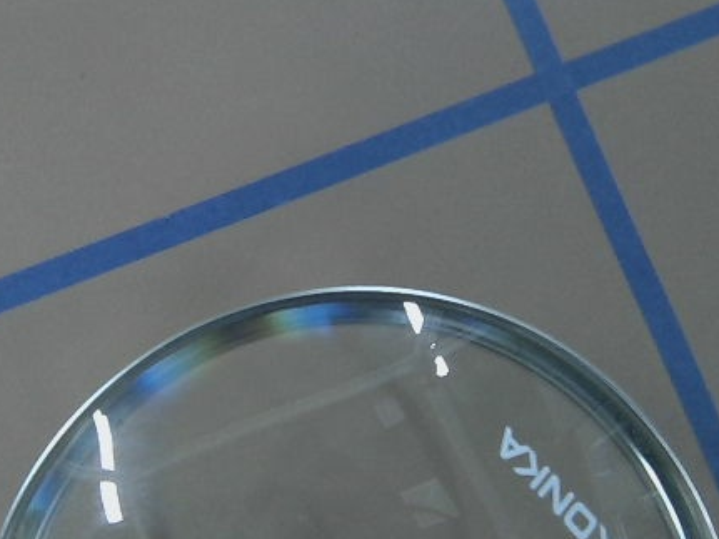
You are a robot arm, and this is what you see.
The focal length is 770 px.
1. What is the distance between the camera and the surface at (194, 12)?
24.7 cm.
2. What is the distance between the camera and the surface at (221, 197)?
24.1 cm.
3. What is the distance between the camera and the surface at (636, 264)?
25.3 cm.
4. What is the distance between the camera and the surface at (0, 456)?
22.4 cm.
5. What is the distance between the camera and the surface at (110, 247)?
23.5 cm.
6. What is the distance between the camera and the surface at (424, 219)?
24.7 cm.
